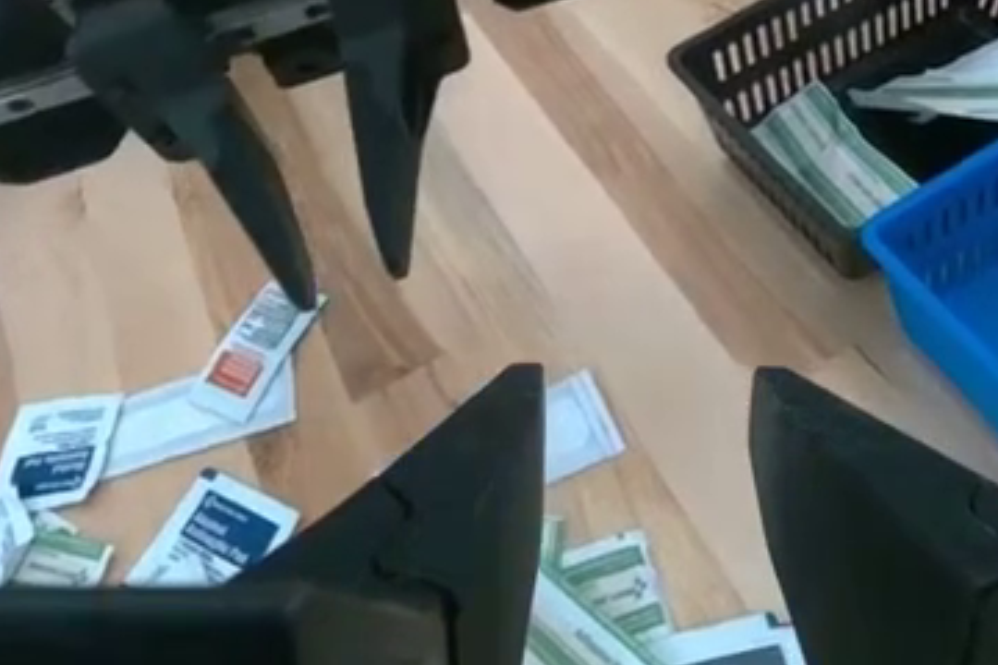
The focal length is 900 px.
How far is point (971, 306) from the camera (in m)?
0.313
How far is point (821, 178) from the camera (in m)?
0.336
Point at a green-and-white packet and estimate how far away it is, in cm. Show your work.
Pixel: (608, 572)
Edges: (599, 540), (628, 633)
Span in the image = √((628 − 599)² + (633 − 540)²) = 97 px
Actual span ≈ 3.0 cm
Depth = focal length × actual span / span in the image = 900 × 3.0 / 97 = 27.8 cm
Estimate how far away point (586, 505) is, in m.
0.305
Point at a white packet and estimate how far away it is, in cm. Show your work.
Pixel: (59, 433)
Edges: (38, 508), (68, 398)
Span in the image = √((68 − 38)² + (508 − 398)²) = 114 px
Actual span ≈ 4.6 cm
Depth = focal length × actual span / span in the image = 900 × 4.6 / 114 = 36.3 cm
